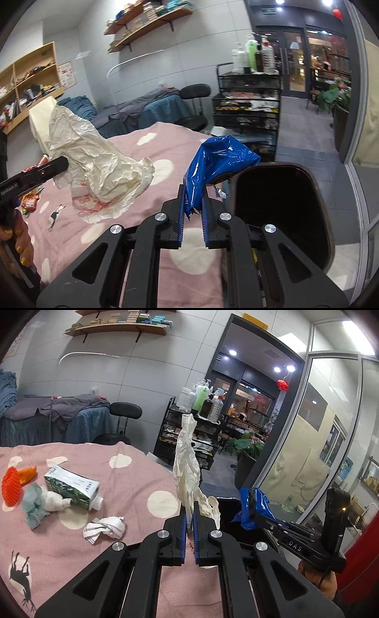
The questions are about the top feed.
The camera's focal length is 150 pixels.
**Question:** What's the depth to the shiny blue snack packet at (217, 161)? Use millimetres. Roughly is fine. Return JSON.
**Answer:** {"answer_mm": 124}

**Question:** How far is the shiny blue snack packet at (217, 161) away from point (238, 63)? Use millimetres. Roughly is fine. Return JSON.
**Answer:** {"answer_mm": 864}

**Question:** How far does the black stool at (194, 92) lie from the point of view of this shot? Use millimetres. Roughly is fine. Return JSON.
**Answer:** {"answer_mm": 1255}

**Question:** Would you say point (238, 63) or point (216, 240) is farther from the camera? Return JSON.
**Answer:** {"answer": "point (238, 63)"}

**Question:** Find how much deeper point (218, 45) is than the dark open bin at (284, 208) in this image. Use millimetres. Roughly is fine. Return JSON.
**Answer:** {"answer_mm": 626}

**Question:** From this vantage point, how far off is point (253, 133)? Use millimetres. Roughly is fine. Return JSON.
**Answer:** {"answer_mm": 775}

